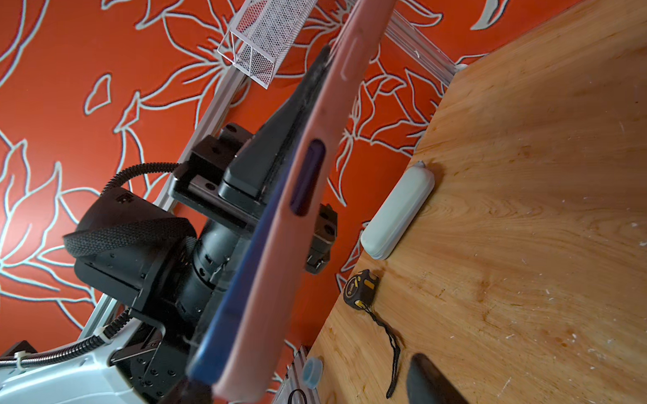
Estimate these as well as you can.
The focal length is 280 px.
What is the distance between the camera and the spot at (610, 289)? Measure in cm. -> 22.7
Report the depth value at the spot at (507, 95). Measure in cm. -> 47.1
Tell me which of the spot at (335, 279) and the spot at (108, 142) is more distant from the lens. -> spot at (335, 279)
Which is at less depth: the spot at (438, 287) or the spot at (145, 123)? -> spot at (438, 287)
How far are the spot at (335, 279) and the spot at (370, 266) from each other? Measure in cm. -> 14.2
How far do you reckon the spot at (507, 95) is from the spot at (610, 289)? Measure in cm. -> 34.0
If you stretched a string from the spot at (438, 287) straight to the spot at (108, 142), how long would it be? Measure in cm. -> 65.6
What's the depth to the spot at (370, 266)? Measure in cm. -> 57.7
